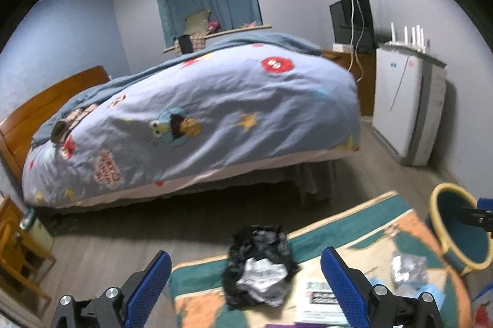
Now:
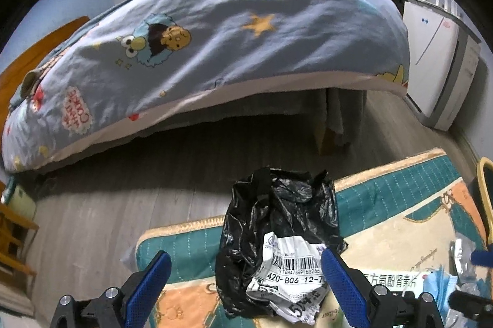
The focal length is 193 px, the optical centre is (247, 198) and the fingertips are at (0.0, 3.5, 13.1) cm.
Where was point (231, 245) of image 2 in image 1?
[230, 266]
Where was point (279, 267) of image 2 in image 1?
[255, 275]
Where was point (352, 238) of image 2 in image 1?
[303, 263]
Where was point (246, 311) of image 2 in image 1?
[240, 304]
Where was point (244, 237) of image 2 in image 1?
[236, 261]
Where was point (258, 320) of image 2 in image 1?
[247, 311]
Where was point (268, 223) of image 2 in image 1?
[251, 254]
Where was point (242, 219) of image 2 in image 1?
[236, 251]
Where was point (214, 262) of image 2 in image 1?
[222, 278]
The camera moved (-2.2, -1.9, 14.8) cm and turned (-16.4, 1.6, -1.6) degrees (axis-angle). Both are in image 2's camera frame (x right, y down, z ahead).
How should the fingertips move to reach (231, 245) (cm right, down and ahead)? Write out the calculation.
Same point in image 1: (230, 266)
Lens distortion: too large to triangulate
Depth by eye ≈ 14.6 cm
Right of the camera = (x - centre x) * depth / focal length = (231 - 247) * 14.6 / 193 = -1.2 cm
Down from the camera = (y - centre y) * depth / focal length = (245 - 198) * 14.6 / 193 = 3.6 cm
From the fingertips = (right, down, depth) - fingertips = (-1.2, 3.6, 14.6) - (0.0, 3.5, 13.1) = (-1.2, 0.1, 1.5) cm
If I closed now, would that point be between the fingertips? maybe
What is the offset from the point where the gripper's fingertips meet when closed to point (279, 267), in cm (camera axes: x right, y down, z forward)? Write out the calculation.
Same point in image 1: (255, 275)
Lens distortion: small
Without the rotation = (255, 275) rotated by (16.4, -1.6, 1.6) degrees = (248, 216)
Parallax in y = 216 - 267 = -51 px
Pixels from centre = 216 - 198 = 18 px
Depth = (focal length * move down - pixels from centre * move ahead) / parallax = (193 * (-1.9) - 18 * 14.8) / (-51) = (-366.7 - 266.4) / (-51) = -633.1 / (-51) = 12.4 cm
Right of the camera ≈ 2.2 cm
Down from the camera ≈ 4.7 cm
From the fingertips = (right, down, depth) - fingertips = (2.2, 4.7, 12.4) - (0.0, 3.5, 13.1) = (2.2, 1.2, -0.7) cm
If I closed now, would that point be between the fingertips? maybe
